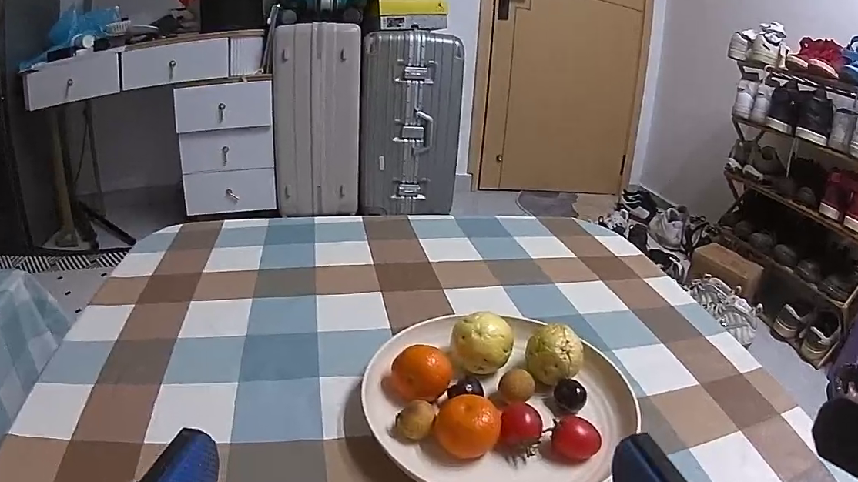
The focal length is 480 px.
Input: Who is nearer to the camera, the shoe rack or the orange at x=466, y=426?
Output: the orange
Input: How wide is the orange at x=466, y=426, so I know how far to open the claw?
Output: 0.04 meters
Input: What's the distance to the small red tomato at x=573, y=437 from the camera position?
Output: 0.29 meters
